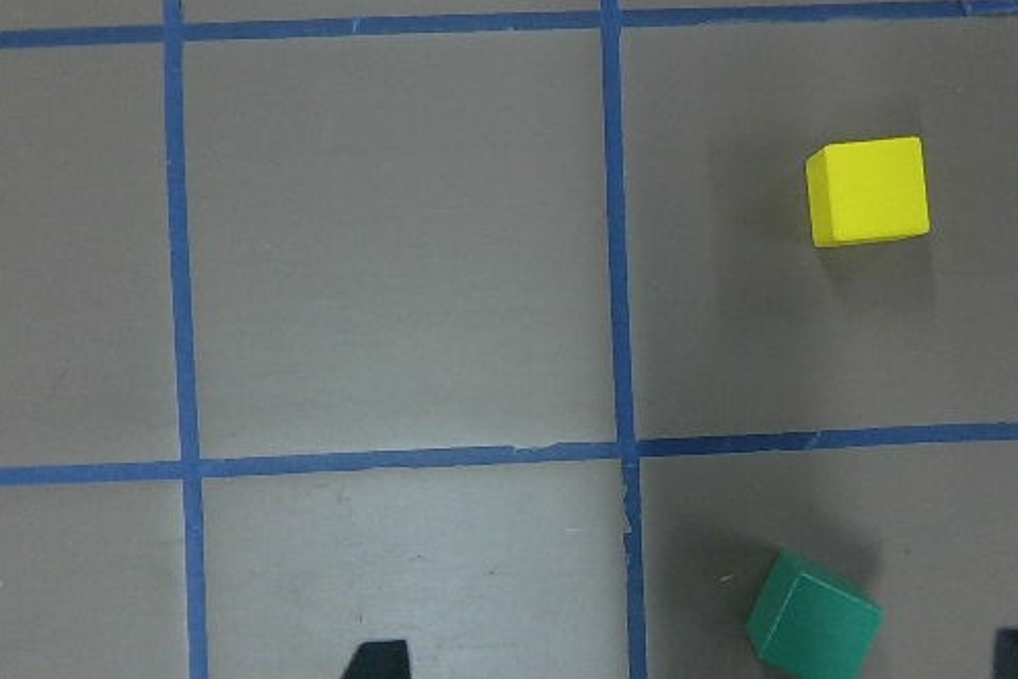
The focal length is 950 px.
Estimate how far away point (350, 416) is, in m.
0.523
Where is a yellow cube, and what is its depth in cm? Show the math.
Location: (866, 188)
Edges: (806, 198), (929, 185)
Size in pixels = sqrt((929 - 806)^2 + (198 - 185)^2) = 124 px
Real size ≈ 6.4 cm
Depth = focal length * real size / size in pixels = 950 * 6.4 / 124 = 49.0 cm
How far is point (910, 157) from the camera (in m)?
0.483
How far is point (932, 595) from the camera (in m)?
0.534
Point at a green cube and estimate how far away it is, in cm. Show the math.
Location: (815, 626)
Edges: (755, 597), (869, 654)
Size in pixels = sqrt((869 - 755)^2 + (654 - 597)^2) = 127 px
Real size ≈ 6.5 cm
Depth = focal length * real size / size in pixels = 950 * 6.5 / 127 = 48.6 cm
